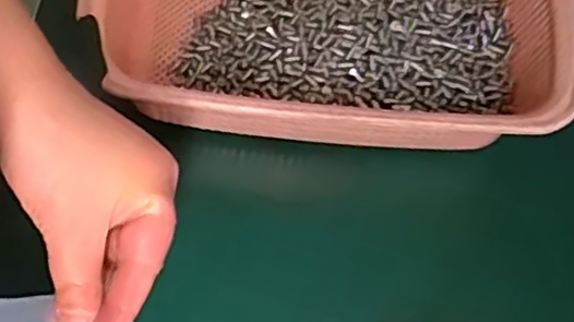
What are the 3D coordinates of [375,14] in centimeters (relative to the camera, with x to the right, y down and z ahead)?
(5.7, -9.5, 47.3)

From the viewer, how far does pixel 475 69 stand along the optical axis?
475 mm

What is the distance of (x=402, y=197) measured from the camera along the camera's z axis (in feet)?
1.605

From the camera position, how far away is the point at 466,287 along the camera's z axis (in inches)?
18.94

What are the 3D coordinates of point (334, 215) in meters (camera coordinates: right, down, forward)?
(0.030, 0.036, 0.490)

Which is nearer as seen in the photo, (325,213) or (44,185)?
(44,185)

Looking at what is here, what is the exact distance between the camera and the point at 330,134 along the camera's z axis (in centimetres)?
44.2

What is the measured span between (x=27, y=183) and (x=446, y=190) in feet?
0.934

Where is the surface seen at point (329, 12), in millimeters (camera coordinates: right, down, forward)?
(27, -97, 476)

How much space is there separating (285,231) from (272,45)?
0.125m

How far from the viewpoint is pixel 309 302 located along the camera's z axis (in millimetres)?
486

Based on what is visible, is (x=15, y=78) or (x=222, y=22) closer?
(x=15, y=78)

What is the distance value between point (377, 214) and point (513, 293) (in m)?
0.093

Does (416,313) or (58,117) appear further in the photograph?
(416,313)

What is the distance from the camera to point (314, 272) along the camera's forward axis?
1.605 feet

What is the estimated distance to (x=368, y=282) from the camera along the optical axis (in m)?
0.487

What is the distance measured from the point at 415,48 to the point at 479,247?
0.434ft

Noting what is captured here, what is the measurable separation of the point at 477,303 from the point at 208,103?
0.216 metres

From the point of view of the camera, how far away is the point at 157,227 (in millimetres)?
309

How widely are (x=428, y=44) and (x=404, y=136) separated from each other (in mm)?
68

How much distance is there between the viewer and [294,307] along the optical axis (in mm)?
487
